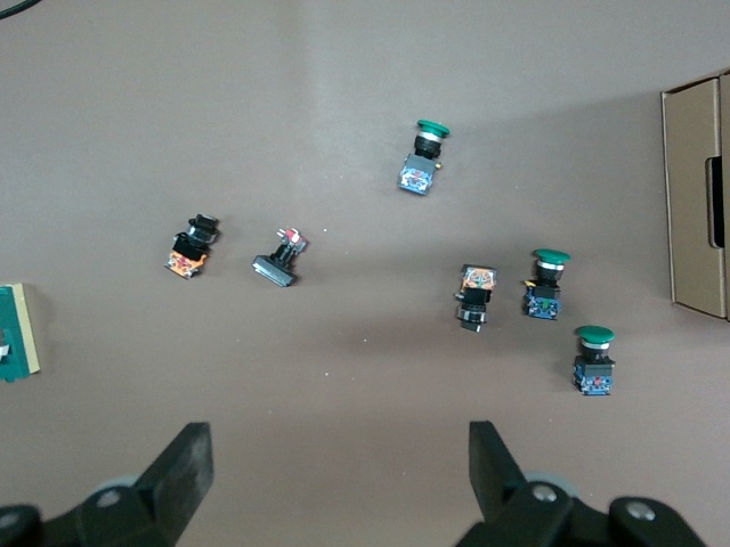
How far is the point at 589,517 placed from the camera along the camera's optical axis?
10.2 cm

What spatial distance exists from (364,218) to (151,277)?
282mm

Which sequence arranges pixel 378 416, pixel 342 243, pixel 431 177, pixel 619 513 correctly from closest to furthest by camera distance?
pixel 619 513 → pixel 431 177 → pixel 342 243 → pixel 378 416

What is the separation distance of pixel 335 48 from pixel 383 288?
0.931 ft

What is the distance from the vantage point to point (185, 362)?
0.575 m

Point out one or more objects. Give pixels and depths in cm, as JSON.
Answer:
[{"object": "cardboard box", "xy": [698, 205], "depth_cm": 44.8}]

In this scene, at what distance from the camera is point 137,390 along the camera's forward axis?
58.7 centimetres

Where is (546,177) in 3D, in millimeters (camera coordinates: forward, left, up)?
(507, -206, 113)

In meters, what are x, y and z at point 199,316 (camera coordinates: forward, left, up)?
(0.563, 0.216, -0.052)

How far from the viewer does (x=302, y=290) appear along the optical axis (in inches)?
21.59

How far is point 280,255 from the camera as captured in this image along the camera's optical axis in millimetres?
522

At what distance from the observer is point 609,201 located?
0.506 meters

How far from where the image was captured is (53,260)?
563 mm

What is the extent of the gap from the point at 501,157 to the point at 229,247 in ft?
1.122

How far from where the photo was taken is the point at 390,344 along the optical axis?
21.77 inches

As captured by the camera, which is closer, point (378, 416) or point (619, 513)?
point (619, 513)

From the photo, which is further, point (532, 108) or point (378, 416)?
point (378, 416)

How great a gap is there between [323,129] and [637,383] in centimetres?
49.1
